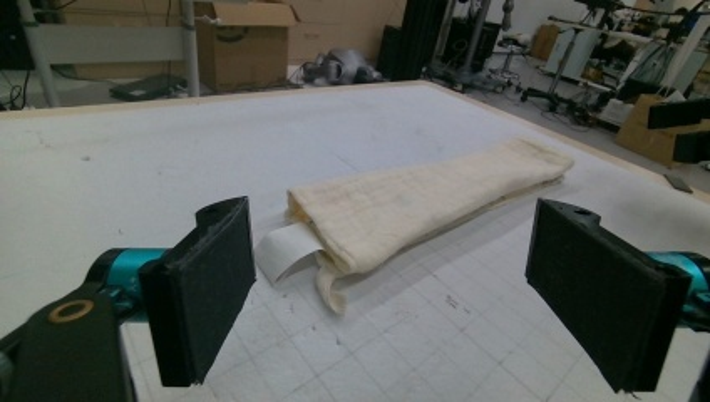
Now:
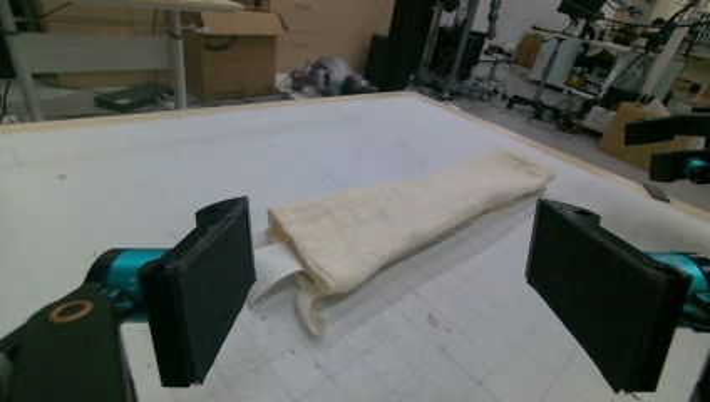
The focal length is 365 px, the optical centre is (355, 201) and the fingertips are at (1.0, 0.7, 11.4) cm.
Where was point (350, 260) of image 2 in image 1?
[369, 241]
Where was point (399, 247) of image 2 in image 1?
[418, 229]
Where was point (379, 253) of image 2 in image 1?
[398, 235]
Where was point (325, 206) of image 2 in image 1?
[344, 189]
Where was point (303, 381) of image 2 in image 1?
[325, 355]
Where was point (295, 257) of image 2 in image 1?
[315, 236]
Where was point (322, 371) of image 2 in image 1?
[343, 347]
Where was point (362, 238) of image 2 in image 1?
[381, 220]
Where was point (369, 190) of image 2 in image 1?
[386, 174]
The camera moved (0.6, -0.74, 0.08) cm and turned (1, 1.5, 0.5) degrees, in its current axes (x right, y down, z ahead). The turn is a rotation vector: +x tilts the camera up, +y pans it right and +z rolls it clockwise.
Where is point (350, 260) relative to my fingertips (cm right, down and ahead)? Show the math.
In image 1: (369, 241)
Lens distortion: small, but the shift is too small to rely on once the turn is undone
Depth by eye: about 21.4 cm
Right of the camera = (x - centre x) * depth / focal length = (350 - 355) * 21.4 / 365 = -0.3 cm
Down from the camera = (y - centre y) * depth / focal length = (260 - 201) * 21.4 / 365 = 3.5 cm
From the fingertips = (right, down, depth) - fingertips = (-0.3, 3.5, 21.4) - (1.0, 0.7, 11.4) = (-1.3, 2.8, 10.0) cm
Is that point where the fingertips would close? no
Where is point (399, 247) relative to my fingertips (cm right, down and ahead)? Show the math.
In image 1: (418, 229)
Lens distortion: small
With the camera's turn undone = (418, 229) rotated by (-1, -1.5, -0.5) degrees = (409, 235)
Disparity in y = 235 - 247 = -12 px
Pixels from centre = 235 - 201 = 34 px
Depth = (focal length * move down - pixels from centre * move ahead) / disparity = (365 * (-0.74) - 34 * 0.08) / (-12) = (-270.1 - 2.72) / (-12) = -272.82 / (-12) = 22.7 cm
Right of the camera = (x - centre x) * depth / focal length = (399 - 355) * 22.7 / 365 = 2.7 cm
Down from the camera = (y - centre y) * depth / focal length = (247 - 201) * 22.7 / 365 = 2.9 cm
From the fingertips = (right, down, depth) - fingertips = (2.7, 2.9, 22.7) - (1.0, 0.7, 11.4) = (1.7, 2.2, 11.3) cm
Is that point where the fingertips would close? no
